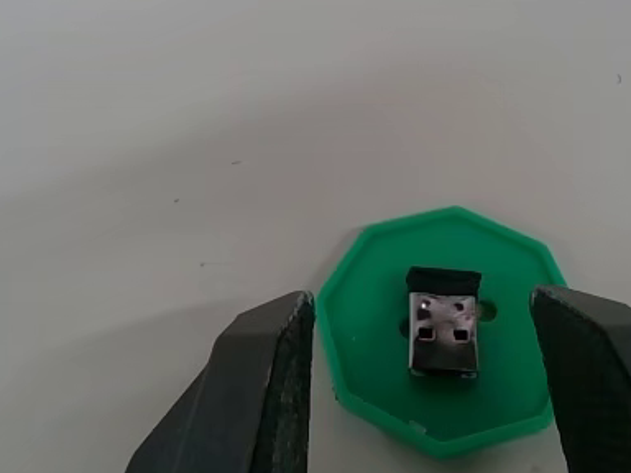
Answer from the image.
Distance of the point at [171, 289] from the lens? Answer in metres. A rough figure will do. 0.13 metres
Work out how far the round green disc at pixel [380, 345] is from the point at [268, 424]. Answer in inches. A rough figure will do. 2 inches
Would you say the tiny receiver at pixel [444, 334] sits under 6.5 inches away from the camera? Yep
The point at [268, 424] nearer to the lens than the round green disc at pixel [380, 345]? Yep
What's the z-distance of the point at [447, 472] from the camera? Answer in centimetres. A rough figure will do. 10 centimetres
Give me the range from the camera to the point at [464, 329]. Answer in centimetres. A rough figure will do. 11 centimetres
